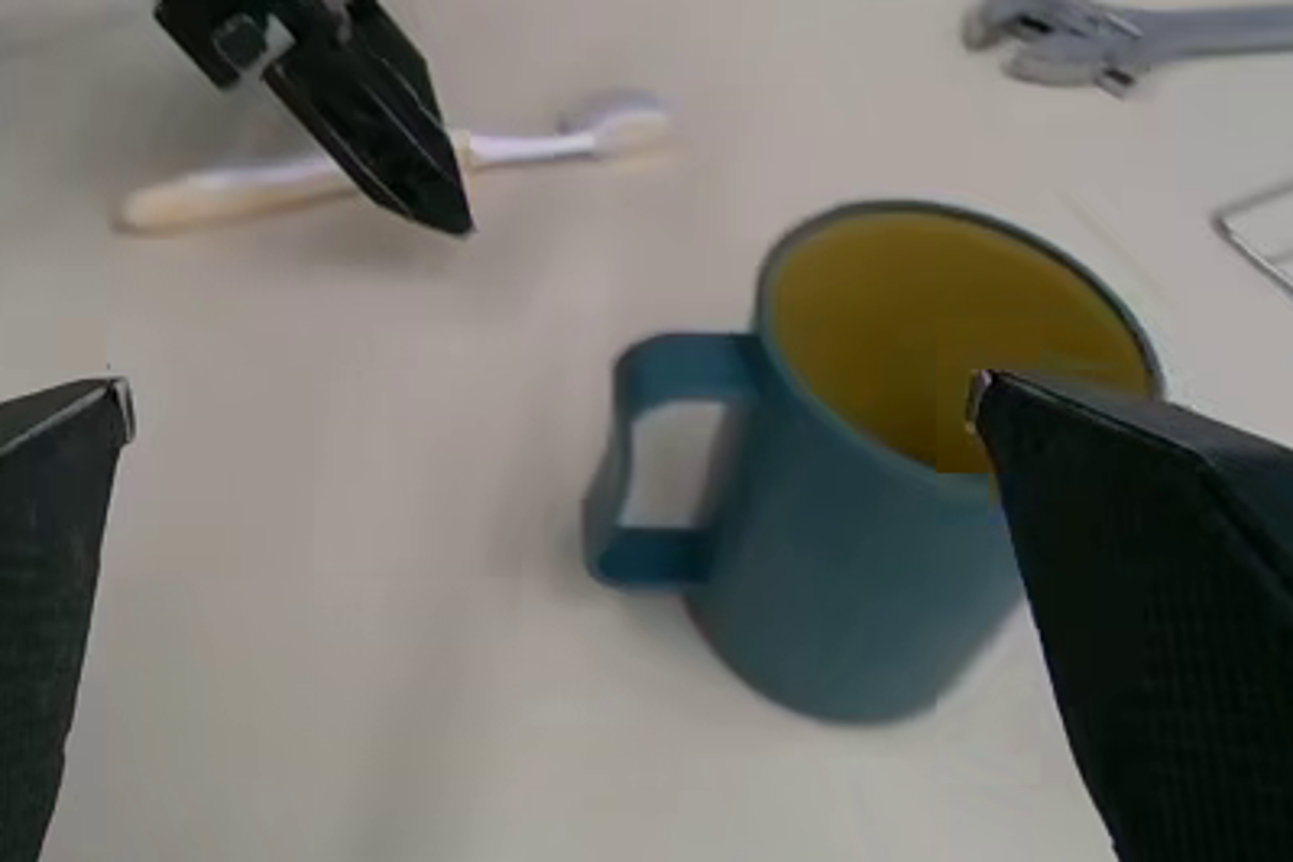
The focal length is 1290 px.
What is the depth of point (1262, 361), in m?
0.393
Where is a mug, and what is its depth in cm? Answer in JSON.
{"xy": [850, 575], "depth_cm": 25.6}
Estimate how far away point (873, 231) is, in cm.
27.5
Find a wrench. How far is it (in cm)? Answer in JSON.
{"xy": [1074, 40], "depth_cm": 49.1}
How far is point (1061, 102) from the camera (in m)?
0.482
